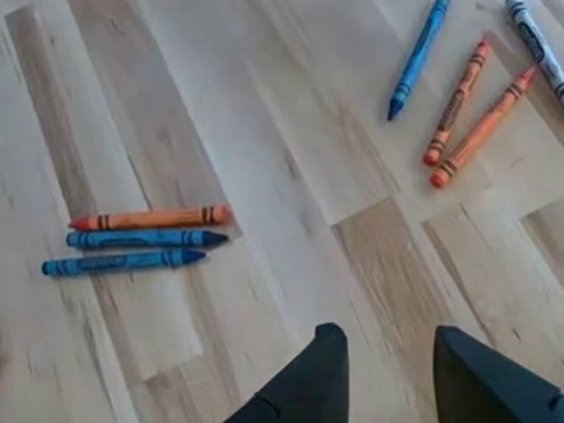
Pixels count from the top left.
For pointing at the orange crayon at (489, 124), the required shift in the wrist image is up.
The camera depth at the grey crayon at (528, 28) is 31.0 cm.
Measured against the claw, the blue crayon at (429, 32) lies right.
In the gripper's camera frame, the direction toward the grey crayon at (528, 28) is up.
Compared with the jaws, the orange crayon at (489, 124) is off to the right.
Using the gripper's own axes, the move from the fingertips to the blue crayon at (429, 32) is 3.8 cm right, 7.0 cm up and 24.8 cm forward.
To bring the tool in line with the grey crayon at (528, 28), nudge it right.
